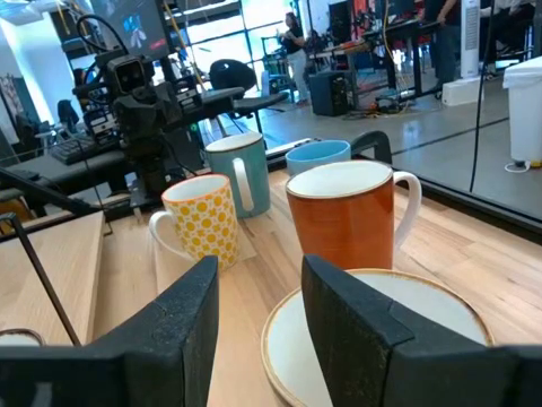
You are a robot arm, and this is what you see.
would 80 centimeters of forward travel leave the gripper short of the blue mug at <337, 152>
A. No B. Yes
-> A
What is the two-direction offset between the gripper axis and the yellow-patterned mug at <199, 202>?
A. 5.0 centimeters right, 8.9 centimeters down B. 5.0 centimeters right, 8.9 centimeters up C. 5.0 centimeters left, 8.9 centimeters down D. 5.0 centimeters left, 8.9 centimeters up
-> C
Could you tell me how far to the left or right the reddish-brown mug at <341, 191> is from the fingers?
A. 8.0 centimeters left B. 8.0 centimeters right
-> B
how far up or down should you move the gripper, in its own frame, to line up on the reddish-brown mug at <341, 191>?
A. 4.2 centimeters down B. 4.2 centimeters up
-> A
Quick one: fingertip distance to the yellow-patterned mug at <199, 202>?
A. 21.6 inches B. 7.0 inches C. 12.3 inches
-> C
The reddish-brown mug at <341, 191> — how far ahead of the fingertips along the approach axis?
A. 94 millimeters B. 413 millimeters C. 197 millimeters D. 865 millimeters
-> C
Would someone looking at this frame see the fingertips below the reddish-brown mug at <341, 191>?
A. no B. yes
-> B
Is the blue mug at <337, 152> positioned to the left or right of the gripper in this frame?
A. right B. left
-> A
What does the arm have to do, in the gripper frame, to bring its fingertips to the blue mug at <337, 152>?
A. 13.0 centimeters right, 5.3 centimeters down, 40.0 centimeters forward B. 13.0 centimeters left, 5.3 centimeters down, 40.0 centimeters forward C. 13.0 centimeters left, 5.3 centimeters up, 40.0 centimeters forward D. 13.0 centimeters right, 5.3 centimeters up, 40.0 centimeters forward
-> A
